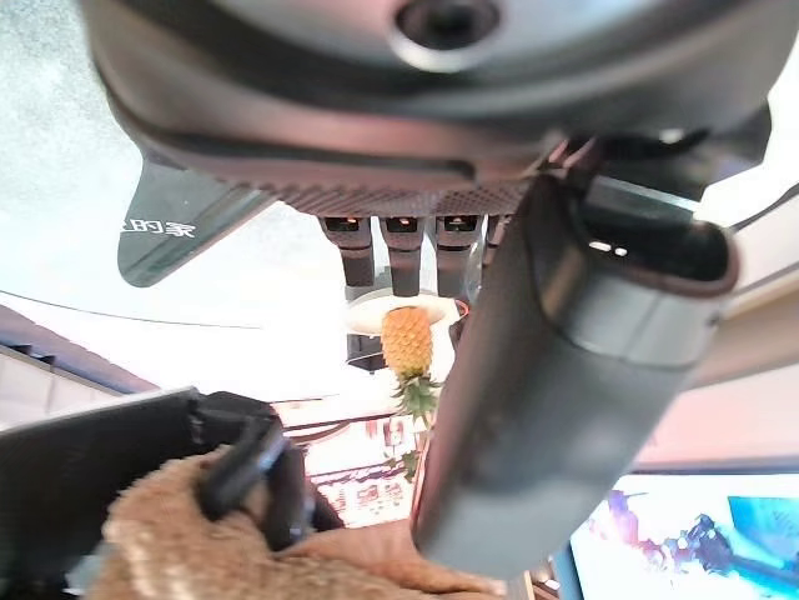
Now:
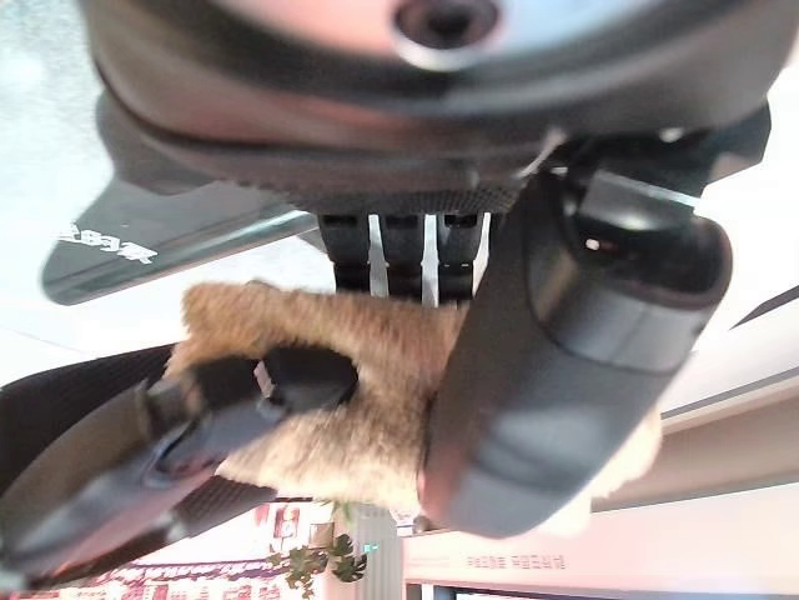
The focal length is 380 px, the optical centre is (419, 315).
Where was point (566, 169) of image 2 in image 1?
on the gripper
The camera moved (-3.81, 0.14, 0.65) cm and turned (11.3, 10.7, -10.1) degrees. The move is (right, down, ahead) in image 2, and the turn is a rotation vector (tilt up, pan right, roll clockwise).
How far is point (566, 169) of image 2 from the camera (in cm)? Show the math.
Match in image 1: it moves with the camera, so can't triangulate
Depth by eye ≈ 5.7 cm
